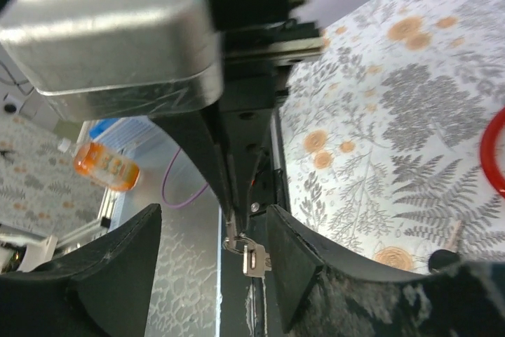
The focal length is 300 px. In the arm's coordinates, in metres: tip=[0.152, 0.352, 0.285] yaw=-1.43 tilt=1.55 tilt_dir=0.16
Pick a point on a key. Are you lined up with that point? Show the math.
Key: at (257, 259)
Where the gripper would land, going straight down: (385, 313)
Gap right in the picture ≈ -0.008 m
Gap up in the picture ≈ -0.009 m (as if seen from straight overhead; perspective puts the point's pixel above the landing spot)
Picture right, in the arm's axes = (cos(yaw), sin(yaw)) = (cos(-1.43), sin(-1.43)) = (0.140, -0.990)
Picture up, in the arm's axes = (-sin(yaw), cos(yaw)) = (0.990, 0.140)
Move = gap right × picture right + gap up × picture up = -0.008 × (0.140, -0.990) + (-0.009) × (0.990, 0.140) = (-0.010, 0.007) m
Target = tip + move = (0.152, 0.352) + (-0.010, 0.007) = (0.142, 0.359) m
Length of the move = √((-0.010)² + 0.007²) = 0.012 m
Lined up (within 0.02 m)? 0.012 < 0.02, so yes
